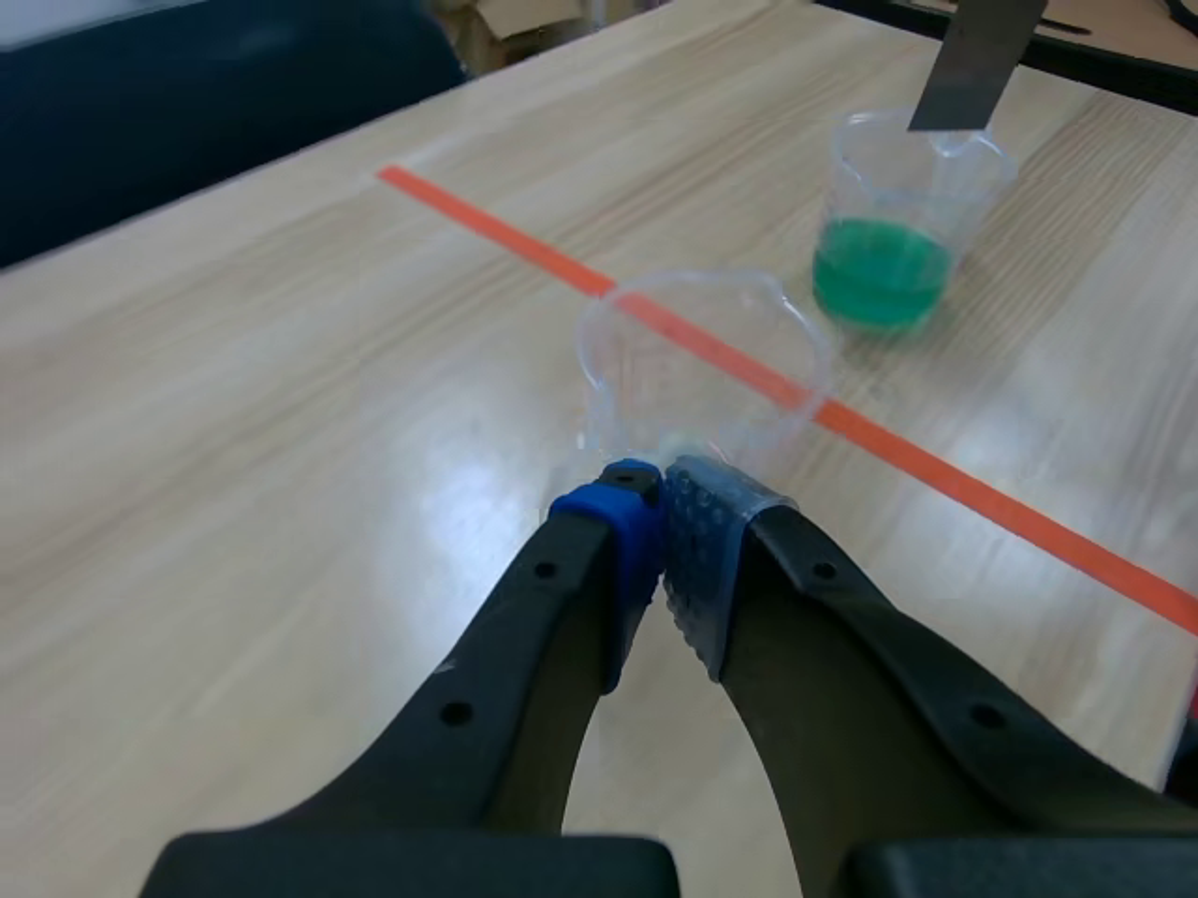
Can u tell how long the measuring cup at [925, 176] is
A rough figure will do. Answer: ~107 millimetres
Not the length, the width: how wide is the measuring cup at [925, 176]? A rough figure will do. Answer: ~76 millimetres
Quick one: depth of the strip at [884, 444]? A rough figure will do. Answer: ~364 millimetres
